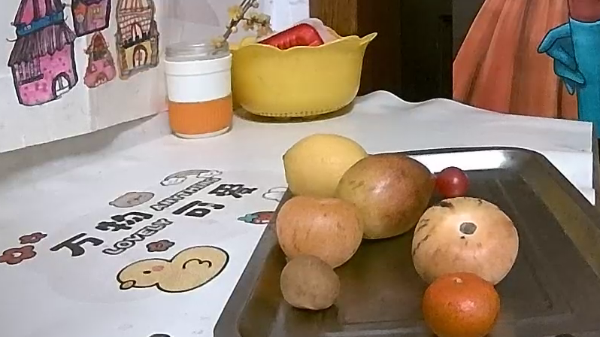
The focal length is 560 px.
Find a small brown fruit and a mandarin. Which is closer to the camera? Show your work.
Small brown fruit: pixel (308, 281), depth ≈ 27.0 cm
Mandarin: pixel (461, 305), depth ≈ 22.9 cm
Depths: 22.9 < 27.0
Closer: mandarin
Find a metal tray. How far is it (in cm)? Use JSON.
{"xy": [581, 279], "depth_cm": 27.8}
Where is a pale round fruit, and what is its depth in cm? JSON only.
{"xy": [465, 241], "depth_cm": 25.9}
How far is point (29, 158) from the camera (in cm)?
47.7
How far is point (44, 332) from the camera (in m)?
0.250
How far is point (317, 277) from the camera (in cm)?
27.1
